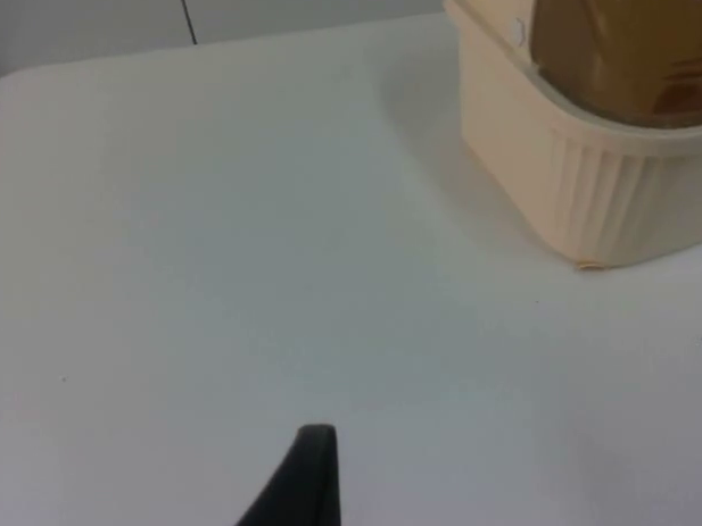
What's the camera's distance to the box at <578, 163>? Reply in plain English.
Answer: It's 16.9 inches away.
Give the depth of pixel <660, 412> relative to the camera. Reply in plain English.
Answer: About 15.4 inches.
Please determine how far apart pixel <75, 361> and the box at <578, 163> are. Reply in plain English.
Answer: Somewhere around 13.4 inches.
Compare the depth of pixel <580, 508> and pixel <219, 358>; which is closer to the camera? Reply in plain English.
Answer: Pixel <580, 508>, by the look of it.
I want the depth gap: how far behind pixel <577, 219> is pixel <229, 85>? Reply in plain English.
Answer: I'd say 8.7 inches.
